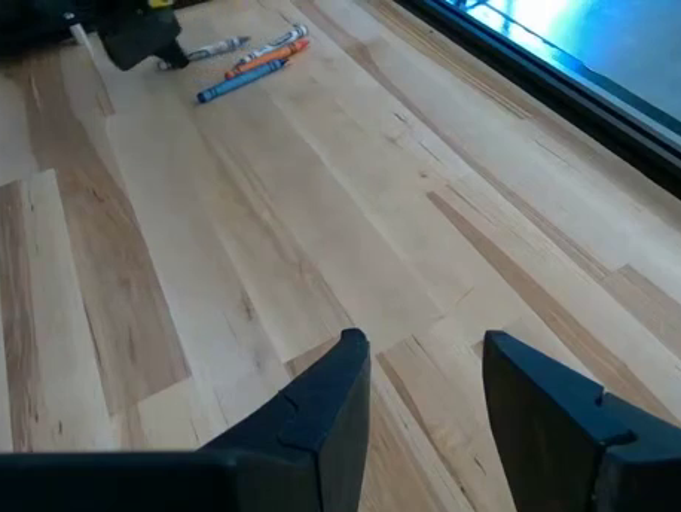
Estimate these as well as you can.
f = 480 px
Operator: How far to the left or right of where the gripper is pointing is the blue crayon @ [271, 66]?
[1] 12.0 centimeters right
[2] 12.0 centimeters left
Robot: [2] 12.0 centimeters left
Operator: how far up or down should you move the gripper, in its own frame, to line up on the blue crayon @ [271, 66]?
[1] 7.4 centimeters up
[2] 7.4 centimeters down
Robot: [1] 7.4 centimeters up
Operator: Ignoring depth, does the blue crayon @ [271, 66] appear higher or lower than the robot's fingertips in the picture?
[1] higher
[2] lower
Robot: [1] higher
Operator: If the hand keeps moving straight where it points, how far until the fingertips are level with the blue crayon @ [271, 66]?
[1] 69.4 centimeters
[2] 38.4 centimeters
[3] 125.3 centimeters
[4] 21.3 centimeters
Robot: [2] 38.4 centimeters
